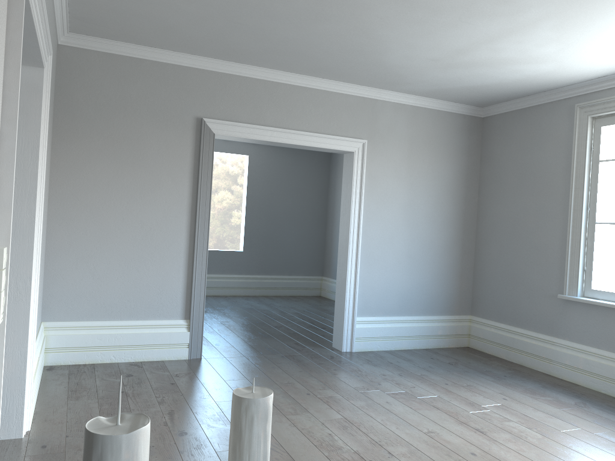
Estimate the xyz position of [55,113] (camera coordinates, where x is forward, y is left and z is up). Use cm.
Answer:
(439, 208, 94)

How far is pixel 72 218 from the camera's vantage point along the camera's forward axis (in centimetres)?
446

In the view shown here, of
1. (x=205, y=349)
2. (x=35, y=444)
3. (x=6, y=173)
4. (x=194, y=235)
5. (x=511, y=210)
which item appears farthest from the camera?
(x=511, y=210)

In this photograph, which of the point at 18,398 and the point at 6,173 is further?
the point at 18,398

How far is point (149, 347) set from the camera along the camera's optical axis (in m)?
4.71

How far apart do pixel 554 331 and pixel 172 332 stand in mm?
3586

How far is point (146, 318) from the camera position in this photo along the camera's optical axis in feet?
15.5

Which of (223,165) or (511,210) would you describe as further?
(223,165)

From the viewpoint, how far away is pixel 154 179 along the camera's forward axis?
186 inches

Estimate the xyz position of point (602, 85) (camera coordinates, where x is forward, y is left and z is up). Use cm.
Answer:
(473, -262, 126)

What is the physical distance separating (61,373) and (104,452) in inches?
178

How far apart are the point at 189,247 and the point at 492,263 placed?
330cm

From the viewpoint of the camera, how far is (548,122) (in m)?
5.30

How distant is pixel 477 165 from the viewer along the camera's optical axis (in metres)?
6.15

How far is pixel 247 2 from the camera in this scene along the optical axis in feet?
11.6

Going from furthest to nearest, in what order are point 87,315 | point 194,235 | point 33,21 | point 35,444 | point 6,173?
point 194,235 > point 87,315 > point 35,444 > point 33,21 > point 6,173

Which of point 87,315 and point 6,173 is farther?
point 87,315

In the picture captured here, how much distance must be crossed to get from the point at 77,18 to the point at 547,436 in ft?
14.6

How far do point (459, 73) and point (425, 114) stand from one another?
3.40 ft

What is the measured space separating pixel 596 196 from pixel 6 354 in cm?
476

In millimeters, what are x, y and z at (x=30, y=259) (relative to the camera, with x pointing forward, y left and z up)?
(2967, 1541, -182)

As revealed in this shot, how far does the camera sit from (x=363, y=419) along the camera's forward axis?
3.57 m

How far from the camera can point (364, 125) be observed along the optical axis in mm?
5548
